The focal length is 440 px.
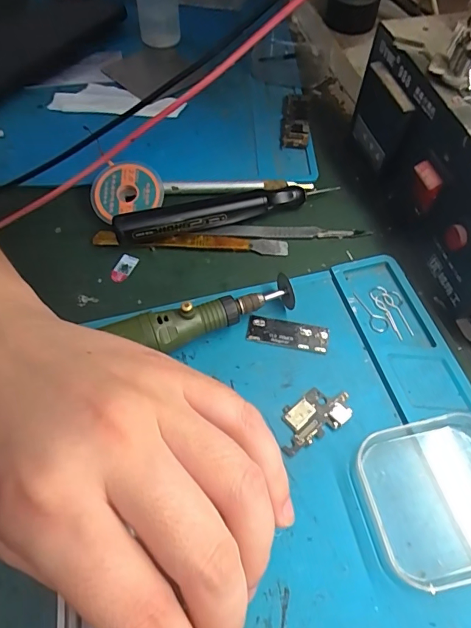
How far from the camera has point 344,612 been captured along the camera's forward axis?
177 mm

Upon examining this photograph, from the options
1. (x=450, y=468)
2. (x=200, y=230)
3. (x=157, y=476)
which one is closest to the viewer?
(x=157, y=476)

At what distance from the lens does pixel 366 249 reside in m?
0.280

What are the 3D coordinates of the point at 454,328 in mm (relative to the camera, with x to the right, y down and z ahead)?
(122, 8, 244)

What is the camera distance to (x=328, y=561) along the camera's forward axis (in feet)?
0.611

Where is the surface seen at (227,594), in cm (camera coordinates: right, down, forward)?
(-0.2, 8.0, 12.6)

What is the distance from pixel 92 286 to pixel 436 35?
0.796ft

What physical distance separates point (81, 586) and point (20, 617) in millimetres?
93

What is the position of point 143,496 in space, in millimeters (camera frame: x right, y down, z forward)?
(-25, 50, 121)

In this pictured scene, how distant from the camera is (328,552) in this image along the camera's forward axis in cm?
18.8

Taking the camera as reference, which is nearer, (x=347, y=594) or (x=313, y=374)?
(x=347, y=594)

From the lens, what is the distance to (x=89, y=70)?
38.0 cm

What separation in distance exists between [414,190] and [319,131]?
0.370 feet

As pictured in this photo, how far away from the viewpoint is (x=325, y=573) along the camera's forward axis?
0.604 ft

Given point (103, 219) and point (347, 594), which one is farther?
point (103, 219)

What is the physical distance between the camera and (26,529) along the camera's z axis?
11.3 cm

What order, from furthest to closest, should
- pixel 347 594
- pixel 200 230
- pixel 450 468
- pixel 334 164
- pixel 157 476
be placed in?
pixel 334 164, pixel 200 230, pixel 450 468, pixel 347 594, pixel 157 476

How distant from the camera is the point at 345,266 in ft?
0.868

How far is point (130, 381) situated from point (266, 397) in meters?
0.097

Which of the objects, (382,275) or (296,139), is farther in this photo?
(296,139)

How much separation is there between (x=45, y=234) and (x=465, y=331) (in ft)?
0.847

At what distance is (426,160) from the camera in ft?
0.769

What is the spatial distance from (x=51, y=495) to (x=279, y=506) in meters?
0.082
